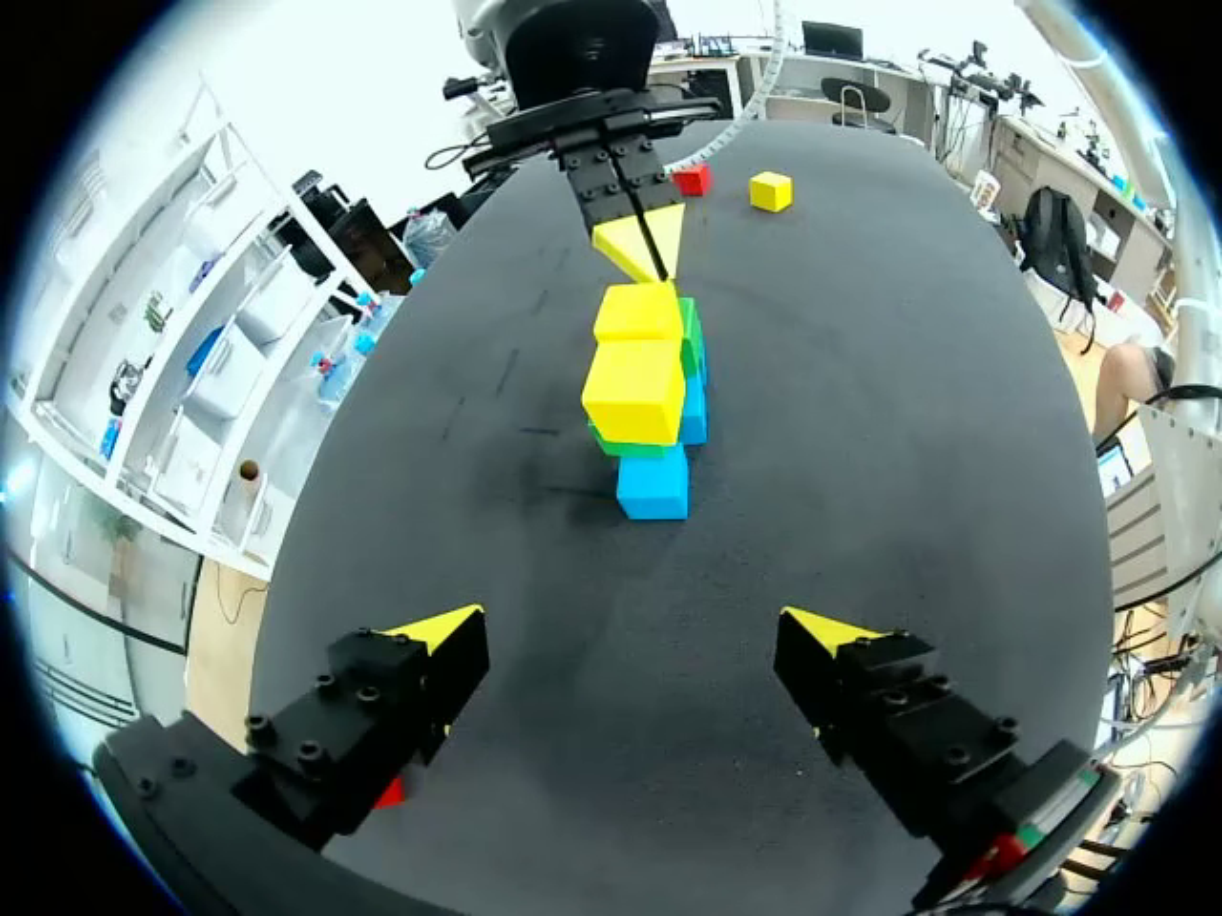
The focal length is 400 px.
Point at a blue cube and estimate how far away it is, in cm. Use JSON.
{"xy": [652, 491], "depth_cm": 18.4}
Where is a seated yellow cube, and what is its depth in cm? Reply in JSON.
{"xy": [638, 310], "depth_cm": 15.6}
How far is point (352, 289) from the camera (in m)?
1.298
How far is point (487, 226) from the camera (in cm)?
43.6
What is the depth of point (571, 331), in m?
0.290
